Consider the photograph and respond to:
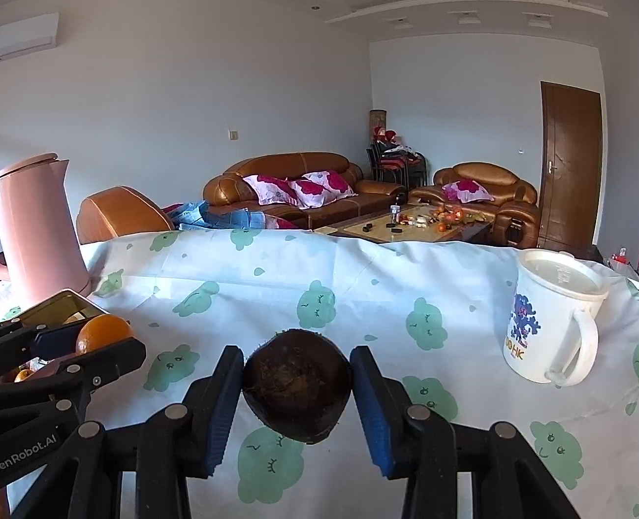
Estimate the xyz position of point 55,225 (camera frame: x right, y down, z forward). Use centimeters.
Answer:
(-36.6, -5.5, 30.1)

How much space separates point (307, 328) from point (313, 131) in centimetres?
364.0

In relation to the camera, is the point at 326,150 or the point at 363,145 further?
the point at 363,145

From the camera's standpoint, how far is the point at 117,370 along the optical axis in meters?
0.12

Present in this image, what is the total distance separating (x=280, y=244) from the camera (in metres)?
0.38

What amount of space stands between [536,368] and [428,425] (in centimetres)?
21.2

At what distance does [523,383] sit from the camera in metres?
0.20

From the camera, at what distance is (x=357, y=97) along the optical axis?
399.1cm

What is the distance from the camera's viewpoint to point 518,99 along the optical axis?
112.69 inches

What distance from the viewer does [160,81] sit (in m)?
2.07

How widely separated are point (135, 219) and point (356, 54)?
4.15 meters

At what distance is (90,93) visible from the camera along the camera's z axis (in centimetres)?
163.8

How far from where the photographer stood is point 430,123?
3784 mm

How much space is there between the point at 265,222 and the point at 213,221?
285mm

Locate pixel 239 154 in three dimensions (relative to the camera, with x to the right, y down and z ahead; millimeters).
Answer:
(-800, -1078, 2868)

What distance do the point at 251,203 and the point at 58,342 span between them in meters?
2.34

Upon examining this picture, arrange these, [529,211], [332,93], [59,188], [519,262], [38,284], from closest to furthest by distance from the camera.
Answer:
[519,262] < [38,284] < [59,188] < [529,211] < [332,93]

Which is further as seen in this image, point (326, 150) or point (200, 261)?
point (326, 150)

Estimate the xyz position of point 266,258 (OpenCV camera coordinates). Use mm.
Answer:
(-67, -1, 375)

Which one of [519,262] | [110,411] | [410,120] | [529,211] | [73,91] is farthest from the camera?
[410,120]

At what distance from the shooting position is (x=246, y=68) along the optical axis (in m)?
2.67

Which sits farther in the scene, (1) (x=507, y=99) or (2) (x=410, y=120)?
(2) (x=410, y=120)

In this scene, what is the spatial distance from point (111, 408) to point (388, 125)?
4766mm
